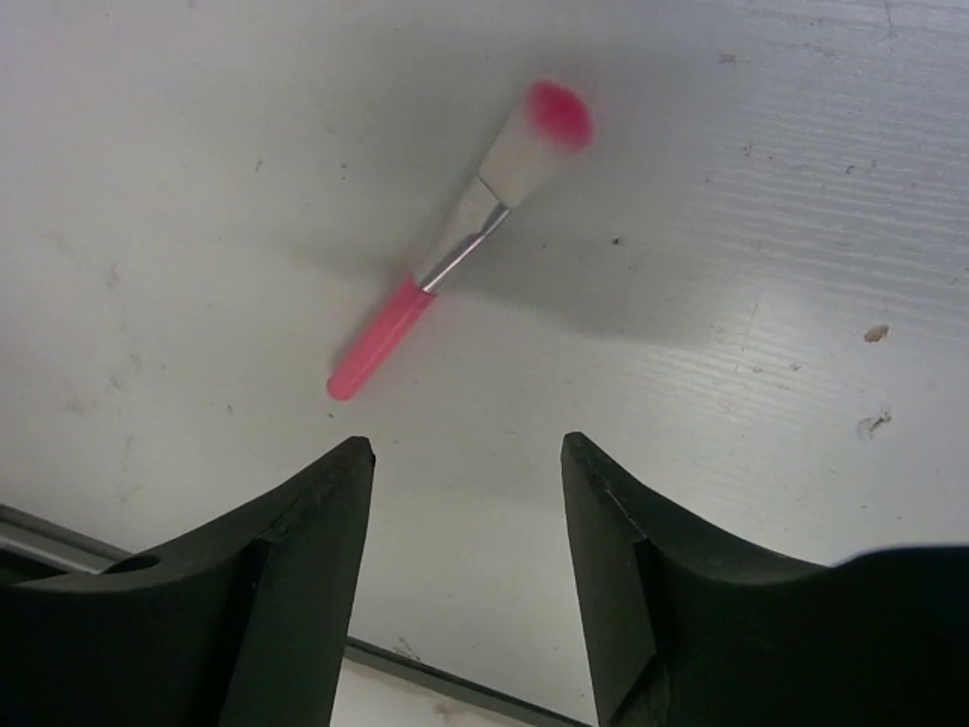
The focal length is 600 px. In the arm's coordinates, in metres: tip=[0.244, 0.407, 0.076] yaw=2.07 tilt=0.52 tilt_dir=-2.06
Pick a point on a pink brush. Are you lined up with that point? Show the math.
Pink brush: pixel (550, 127)
Going straight down, the gripper lands at: (514, 370)
Offset right in the picture ≈ 0.010 m
Offset up in the picture ≈ 0.071 m
Picture right, in the arm's axes = (cos(yaw), sin(yaw)) = (cos(2.07), sin(2.07)) = (-0.479, 0.878)
Picture up, in the arm's axes = (-sin(yaw), cos(yaw)) = (-0.878, -0.479)
Move = offset right × picture right + offset up × picture up = 0.010 × (-0.479, 0.878) + 0.071 × (-0.878, -0.479) = (-0.067, -0.025) m
Target = tip + move = (0.244, 0.407) + (-0.067, -0.025) = (0.177, 0.382) m
Length of the move = √((-0.067)² + (-0.025)²) = 0.072 m
Lined up (within 0.02 m)? 0.072 ≥ 0.02, so no
